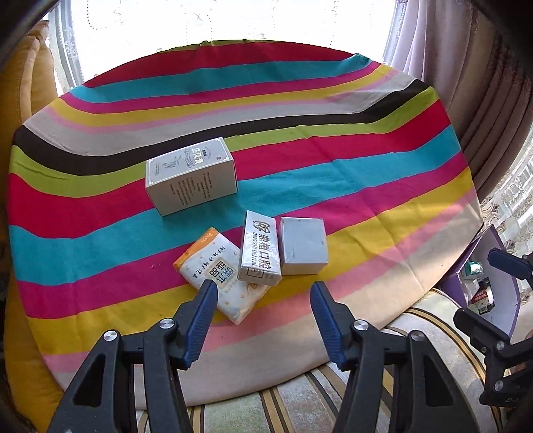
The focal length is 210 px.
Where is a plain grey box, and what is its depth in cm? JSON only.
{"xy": [303, 245], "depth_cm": 17.2}
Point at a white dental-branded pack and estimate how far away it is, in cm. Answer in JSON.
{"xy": [260, 250], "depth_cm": 16.0}
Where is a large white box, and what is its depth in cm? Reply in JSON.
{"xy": [190, 177], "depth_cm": 19.3}
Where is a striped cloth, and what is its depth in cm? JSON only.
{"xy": [300, 100], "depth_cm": 41.6}
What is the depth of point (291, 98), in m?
0.420
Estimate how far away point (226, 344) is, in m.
0.157
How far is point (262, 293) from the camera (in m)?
0.159
